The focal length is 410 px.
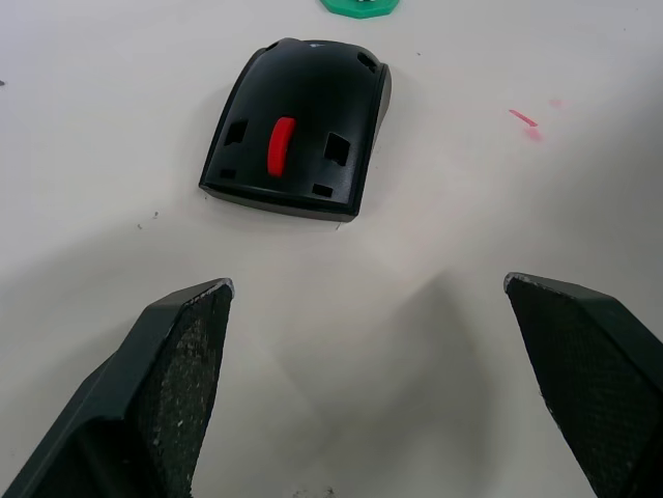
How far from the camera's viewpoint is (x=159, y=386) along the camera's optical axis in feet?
0.200

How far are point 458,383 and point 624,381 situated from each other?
0.199 ft

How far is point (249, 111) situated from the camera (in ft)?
0.508

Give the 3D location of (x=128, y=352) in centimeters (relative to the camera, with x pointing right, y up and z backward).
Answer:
(-3.1, -1.6, -6.2)

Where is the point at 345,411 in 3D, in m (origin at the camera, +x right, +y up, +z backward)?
(0.004, -0.046, -0.116)

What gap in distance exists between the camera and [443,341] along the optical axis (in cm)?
12.7

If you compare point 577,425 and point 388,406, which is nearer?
point 577,425

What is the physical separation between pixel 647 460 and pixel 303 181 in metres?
0.113

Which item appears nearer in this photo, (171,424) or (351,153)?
(171,424)

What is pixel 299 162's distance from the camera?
14.3 cm

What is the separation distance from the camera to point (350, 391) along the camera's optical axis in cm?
11.9

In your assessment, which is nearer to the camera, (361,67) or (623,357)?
(623,357)

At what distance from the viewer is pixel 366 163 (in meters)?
0.151

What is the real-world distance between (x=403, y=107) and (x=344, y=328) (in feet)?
0.394

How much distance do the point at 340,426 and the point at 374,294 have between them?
44 millimetres

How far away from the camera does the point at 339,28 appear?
0.247 metres

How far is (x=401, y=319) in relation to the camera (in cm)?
13.2

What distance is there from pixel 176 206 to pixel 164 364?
4.48 inches

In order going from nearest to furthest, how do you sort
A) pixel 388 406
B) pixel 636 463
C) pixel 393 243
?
pixel 636 463, pixel 388 406, pixel 393 243

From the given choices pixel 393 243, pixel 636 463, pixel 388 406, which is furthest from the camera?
pixel 393 243

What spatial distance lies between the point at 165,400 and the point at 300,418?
0.200 ft

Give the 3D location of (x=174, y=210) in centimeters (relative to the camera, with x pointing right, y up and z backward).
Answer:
(-6.4, 1.6, -16.4)

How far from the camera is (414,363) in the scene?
0.124 metres
